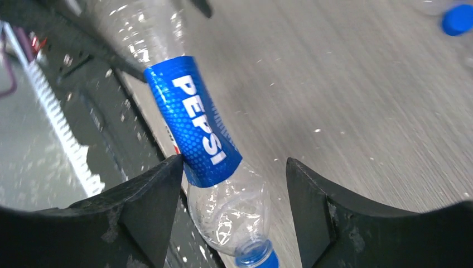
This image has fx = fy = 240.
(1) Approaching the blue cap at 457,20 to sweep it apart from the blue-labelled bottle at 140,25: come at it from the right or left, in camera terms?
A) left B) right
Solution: A) left
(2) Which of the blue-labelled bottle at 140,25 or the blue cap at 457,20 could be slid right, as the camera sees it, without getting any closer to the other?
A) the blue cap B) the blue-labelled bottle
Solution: A) the blue cap
